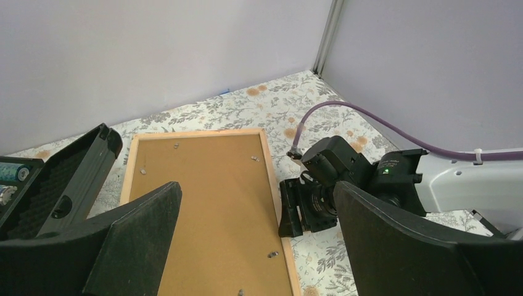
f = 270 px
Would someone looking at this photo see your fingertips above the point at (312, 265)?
Yes.
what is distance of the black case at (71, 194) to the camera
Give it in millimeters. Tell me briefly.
370 mm.
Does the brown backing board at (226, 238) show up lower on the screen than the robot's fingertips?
Yes.
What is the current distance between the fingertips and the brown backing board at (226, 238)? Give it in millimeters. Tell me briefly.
419 mm in a straight line.
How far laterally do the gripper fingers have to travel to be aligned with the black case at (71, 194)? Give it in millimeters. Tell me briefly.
Just about 267 mm to the left.
